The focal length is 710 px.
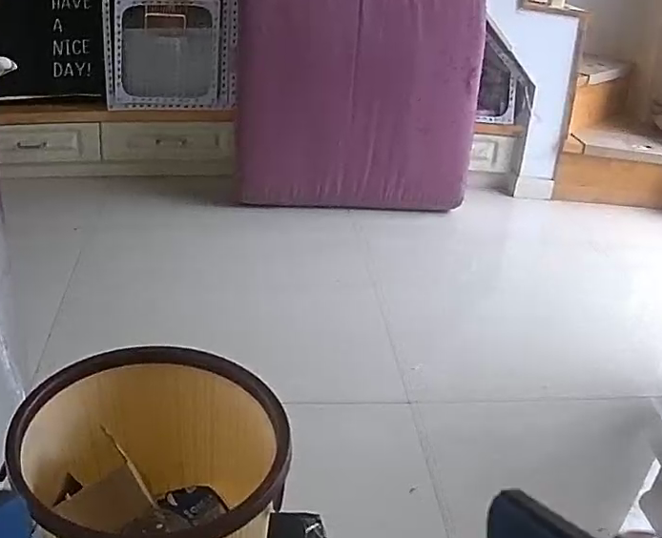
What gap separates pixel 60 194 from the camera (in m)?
2.24

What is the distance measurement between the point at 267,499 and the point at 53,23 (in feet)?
6.88

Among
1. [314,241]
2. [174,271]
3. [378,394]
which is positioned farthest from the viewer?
[314,241]

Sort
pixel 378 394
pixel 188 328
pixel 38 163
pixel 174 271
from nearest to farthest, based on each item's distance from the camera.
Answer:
1. pixel 378 394
2. pixel 188 328
3. pixel 174 271
4. pixel 38 163

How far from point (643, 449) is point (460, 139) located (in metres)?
1.16

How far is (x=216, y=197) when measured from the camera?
89.58 inches

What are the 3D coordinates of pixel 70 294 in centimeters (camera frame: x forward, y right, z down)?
(172.4, -66.0, 5.9)

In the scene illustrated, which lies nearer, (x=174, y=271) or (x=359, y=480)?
(x=359, y=480)

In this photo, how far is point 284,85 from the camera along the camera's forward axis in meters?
2.06

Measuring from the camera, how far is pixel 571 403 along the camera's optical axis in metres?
1.50

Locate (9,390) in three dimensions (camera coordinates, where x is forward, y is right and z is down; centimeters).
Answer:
(76.9, -37.7, 14.0)

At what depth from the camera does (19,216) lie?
208.2cm

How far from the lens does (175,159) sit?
7.735 feet

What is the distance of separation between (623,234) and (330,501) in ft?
5.37

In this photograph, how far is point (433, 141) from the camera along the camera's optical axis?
7.171ft

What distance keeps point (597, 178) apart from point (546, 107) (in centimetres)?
35.8

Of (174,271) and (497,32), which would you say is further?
(497,32)

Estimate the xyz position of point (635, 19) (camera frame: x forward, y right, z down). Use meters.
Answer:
(2.680, 1.292, -1.058)

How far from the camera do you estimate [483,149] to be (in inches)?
97.58

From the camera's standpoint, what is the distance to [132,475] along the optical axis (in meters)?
0.59

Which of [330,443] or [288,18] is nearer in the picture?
[330,443]

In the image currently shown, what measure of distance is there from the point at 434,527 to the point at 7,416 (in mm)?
748

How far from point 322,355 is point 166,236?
2.316 feet
